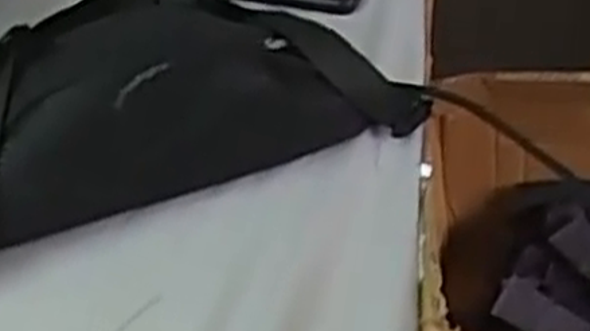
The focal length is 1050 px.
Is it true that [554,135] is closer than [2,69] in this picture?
No

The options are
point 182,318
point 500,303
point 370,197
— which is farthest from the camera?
point 500,303

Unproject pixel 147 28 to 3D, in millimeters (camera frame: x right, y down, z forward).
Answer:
(-93, -86, 662)

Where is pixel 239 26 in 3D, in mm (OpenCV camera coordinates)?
(-34, -86, 650)

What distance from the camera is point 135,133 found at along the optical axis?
2.042 feet

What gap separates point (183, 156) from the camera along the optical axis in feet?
2.065

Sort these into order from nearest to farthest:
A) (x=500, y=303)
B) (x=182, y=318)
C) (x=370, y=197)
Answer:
(x=182, y=318), (x=370, y=197), (x=500, y=303)

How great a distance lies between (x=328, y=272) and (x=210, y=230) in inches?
2.79

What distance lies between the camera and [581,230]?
1.064 metres

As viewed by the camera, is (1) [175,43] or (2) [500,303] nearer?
(1) [175,43]

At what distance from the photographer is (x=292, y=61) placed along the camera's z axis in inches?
24.69

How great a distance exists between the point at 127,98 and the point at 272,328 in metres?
0.171

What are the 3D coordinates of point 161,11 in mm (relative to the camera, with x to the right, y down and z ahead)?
(-86, -100, 681)

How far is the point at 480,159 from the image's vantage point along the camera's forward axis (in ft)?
3.491

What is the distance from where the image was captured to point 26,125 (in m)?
0.585

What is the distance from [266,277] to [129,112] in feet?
0.434

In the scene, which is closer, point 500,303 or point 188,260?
point 188,260

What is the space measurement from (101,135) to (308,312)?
160 millimetres

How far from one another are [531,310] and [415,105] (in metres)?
0.404

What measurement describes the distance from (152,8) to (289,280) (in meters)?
0.215

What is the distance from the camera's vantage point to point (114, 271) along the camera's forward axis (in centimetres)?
57.7

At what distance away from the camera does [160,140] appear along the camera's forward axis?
62.6cm

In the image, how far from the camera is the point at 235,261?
1.914 feet
